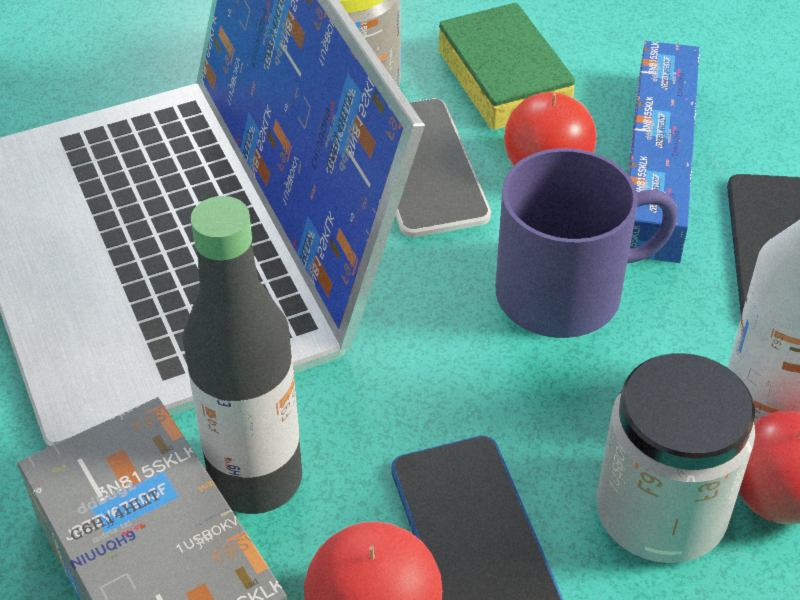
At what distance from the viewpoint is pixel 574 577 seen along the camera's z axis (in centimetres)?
84.2

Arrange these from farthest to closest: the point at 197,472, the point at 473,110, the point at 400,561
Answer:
1. the point at 473,110
2. the point at 197,472
3. the point at 400,561

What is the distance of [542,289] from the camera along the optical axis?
93.6 cm

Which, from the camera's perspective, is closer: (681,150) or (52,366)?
(52,366)

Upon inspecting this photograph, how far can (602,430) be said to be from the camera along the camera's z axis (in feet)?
3.003

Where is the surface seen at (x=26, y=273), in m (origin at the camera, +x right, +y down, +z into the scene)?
(-0.265, -0.019, 0.993)

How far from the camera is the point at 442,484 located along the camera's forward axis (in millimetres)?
877

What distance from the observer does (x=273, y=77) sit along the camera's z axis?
3.270ft

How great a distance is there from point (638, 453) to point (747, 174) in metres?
0.357

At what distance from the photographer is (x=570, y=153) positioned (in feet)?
3.137

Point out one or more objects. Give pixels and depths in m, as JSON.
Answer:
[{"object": "laptop", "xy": [139, 183], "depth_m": 1.054}, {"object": "jar", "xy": [675, 457], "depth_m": 0.770}]

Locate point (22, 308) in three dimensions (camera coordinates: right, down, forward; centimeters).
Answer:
(-26.2, 0.6, 97.1)

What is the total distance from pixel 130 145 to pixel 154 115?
0.128 feet

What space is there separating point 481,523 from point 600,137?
1.243 feet

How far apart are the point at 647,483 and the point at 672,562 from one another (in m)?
0.077

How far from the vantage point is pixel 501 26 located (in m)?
1.151

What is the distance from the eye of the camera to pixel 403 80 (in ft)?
3.783

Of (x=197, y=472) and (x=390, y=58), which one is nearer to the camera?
(x=197, y=472)
